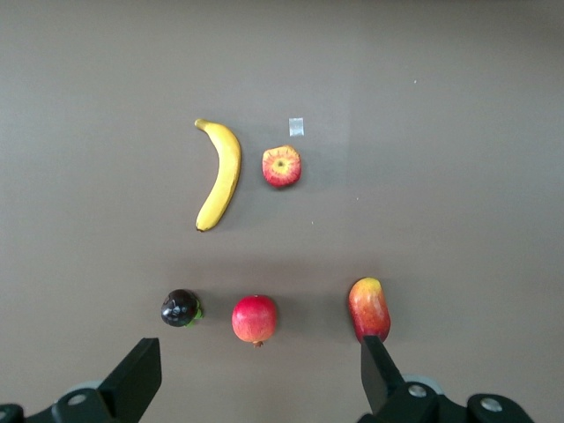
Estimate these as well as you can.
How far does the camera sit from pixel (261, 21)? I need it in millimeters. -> 565
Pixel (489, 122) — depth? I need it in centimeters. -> 57.4
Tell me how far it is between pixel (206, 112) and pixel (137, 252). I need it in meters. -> 0.279
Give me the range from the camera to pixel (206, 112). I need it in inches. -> 23.0
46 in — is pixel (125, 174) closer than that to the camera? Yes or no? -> yes
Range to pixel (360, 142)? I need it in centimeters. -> 58.4
